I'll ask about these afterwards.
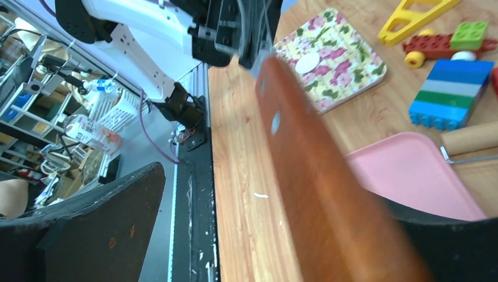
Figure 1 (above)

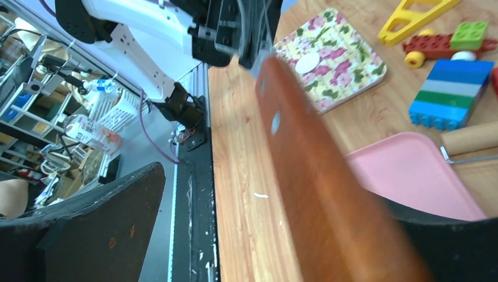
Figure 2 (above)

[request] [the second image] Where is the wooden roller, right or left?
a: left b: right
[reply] b
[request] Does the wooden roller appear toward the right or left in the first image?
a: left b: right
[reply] b
